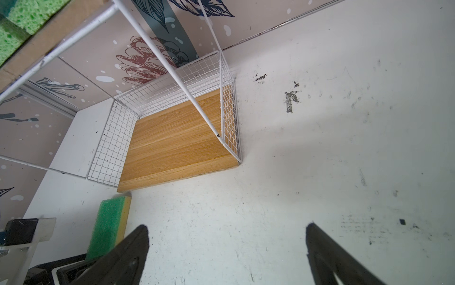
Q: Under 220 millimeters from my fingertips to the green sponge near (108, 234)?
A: no
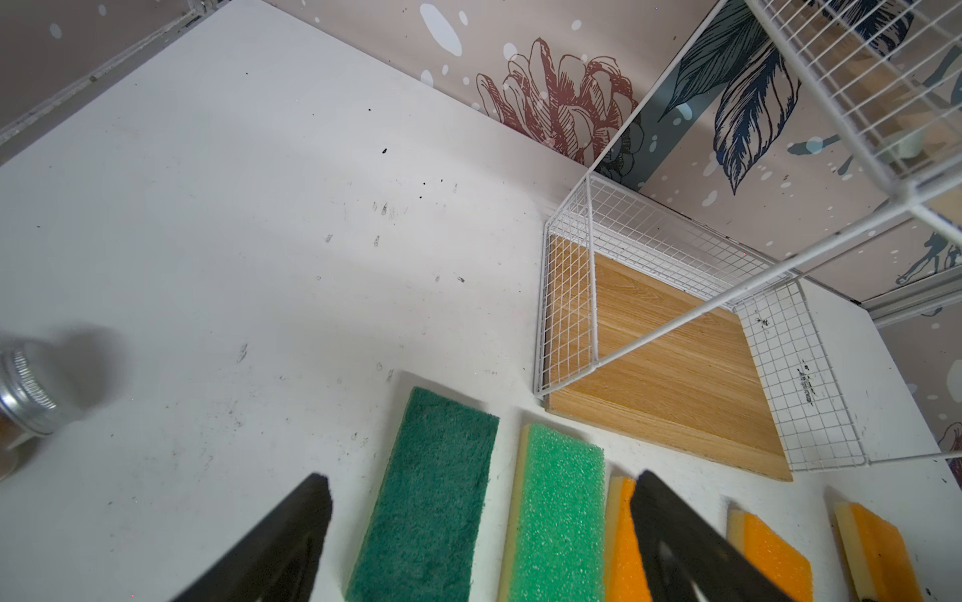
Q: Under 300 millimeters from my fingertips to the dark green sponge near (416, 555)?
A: yes
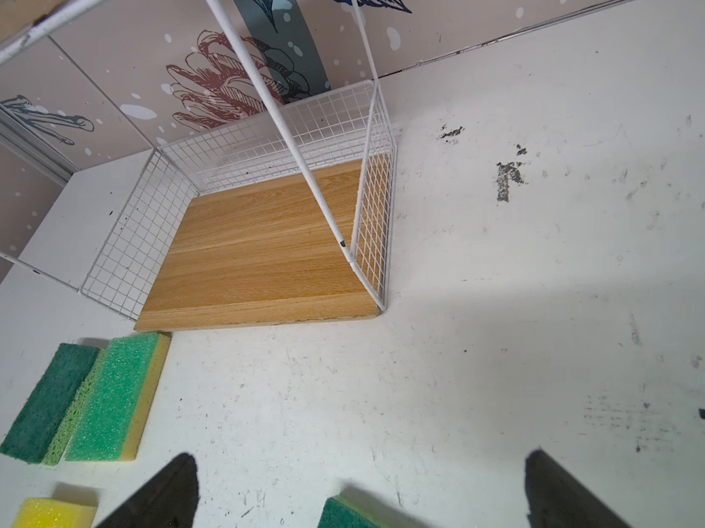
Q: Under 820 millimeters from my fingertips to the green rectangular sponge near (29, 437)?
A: yes
